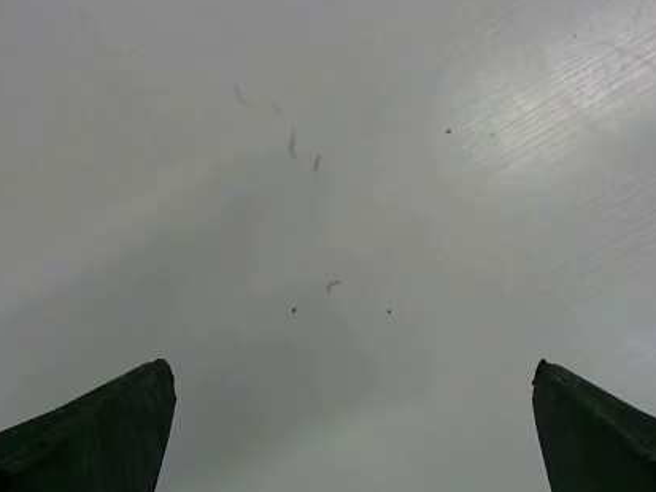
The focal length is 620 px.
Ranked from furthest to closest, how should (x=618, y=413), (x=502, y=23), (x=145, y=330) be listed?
(x=145, y=330), (x=502, y=23), (x=618, y=413)

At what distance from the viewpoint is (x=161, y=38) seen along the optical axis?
35.7cm

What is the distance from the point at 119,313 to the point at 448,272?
0.197 meters

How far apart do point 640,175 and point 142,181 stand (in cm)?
28.0

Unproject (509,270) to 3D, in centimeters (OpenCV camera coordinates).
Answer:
(10.4, 1.4, 35.0)

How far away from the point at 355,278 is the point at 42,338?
0.195m

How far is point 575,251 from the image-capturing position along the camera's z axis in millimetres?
344

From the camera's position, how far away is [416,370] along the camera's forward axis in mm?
364

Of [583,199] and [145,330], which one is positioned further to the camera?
[145,330]

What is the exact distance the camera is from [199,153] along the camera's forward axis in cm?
36.2

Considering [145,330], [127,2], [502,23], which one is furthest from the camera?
[145,330]

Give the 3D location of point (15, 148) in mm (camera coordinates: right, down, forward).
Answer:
(-178, -55, 374)

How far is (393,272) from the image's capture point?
35.8 cm

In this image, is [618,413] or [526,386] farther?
[526,386]

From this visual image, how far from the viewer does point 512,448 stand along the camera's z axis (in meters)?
0.363

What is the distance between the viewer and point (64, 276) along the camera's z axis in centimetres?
38.1

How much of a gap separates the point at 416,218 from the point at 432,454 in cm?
14.5

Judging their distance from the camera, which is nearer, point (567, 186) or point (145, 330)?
point (567, 186)

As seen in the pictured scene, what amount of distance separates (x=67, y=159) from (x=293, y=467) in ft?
0.739

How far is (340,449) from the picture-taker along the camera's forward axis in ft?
1.233

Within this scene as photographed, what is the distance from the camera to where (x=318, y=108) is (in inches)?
13.83

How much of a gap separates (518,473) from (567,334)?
9.3 centimetres

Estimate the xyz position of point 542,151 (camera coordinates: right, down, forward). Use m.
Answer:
(0.118, -0.052, 0.340)
